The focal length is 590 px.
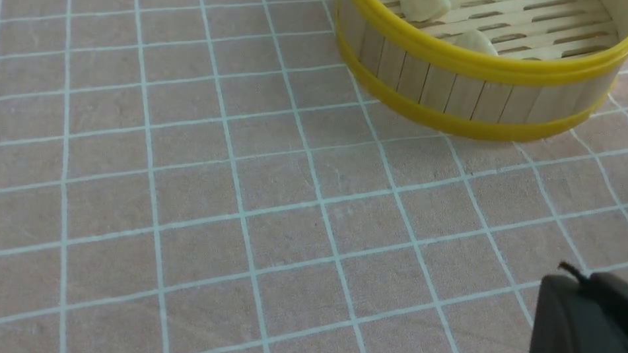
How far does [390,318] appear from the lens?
0.32m

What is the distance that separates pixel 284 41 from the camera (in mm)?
452

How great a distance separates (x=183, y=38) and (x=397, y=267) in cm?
23.5

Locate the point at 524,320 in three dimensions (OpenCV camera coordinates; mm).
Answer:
(116, 80, 325)

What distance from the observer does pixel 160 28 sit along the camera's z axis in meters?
0.45

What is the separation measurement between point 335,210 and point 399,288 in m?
0.06

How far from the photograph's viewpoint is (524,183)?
1.260 ft

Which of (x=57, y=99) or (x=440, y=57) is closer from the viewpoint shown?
(x=440, y=57)

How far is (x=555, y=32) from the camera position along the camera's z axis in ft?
1.41

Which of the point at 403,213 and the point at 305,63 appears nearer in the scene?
the point at 403,213

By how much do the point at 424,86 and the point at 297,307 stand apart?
0.544 ft

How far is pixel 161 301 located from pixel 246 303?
44 mm

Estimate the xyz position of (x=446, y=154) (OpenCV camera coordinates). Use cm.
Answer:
(8.8, -1.5, 39.4)

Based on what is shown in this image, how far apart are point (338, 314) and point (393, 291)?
0.03 meters

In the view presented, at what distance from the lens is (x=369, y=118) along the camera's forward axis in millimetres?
410

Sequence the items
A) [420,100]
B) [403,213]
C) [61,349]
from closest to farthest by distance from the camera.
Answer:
[61,349], [403,213], [420,100]

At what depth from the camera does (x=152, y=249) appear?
1.106 ft

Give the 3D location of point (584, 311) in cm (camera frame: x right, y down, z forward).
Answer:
(4.5, 2.3, 9.8)

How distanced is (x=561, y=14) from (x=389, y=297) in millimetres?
268

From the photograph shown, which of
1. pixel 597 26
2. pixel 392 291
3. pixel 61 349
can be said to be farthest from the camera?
pixel 597 26

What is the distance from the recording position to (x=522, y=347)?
0.32 m

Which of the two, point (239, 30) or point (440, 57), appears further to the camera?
point (239, 30)

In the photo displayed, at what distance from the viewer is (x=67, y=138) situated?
0.38 metres
